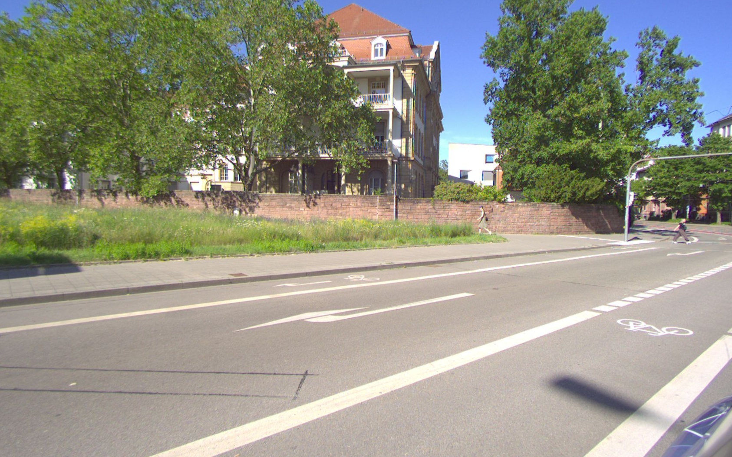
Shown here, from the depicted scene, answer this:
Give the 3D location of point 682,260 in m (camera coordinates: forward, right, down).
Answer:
(15.47, 11.05, 1.07)

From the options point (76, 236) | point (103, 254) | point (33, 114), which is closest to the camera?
point (103, 254)

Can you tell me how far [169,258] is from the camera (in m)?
11.1

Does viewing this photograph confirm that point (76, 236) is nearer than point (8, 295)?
No

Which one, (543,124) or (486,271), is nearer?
(486,271)

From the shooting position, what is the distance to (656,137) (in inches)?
1275

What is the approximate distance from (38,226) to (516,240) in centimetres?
1962

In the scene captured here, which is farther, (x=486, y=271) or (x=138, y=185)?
(x=138, y=185)

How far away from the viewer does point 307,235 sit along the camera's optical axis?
16863mm

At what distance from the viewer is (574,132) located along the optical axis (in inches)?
1321

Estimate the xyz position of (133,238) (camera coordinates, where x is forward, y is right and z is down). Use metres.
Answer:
(12.12, -6.66, 0.28)

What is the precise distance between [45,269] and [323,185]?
3702 cm

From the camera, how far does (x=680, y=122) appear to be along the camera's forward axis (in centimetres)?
3014

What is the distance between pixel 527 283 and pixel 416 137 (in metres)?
37.4

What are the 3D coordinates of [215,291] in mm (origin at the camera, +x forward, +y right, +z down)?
(8292, -2907, 1165)

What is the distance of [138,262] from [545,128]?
3165 centimetres

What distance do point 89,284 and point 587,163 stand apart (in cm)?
3508

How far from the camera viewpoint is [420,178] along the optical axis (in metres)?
49.2

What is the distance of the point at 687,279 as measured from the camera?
36.5ft

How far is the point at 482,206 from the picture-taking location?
27.6 meters

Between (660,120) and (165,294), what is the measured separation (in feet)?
120

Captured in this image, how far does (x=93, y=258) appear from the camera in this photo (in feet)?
33.1

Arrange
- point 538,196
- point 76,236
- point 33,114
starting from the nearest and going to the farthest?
point 76,236
point 33,114
point 538,196
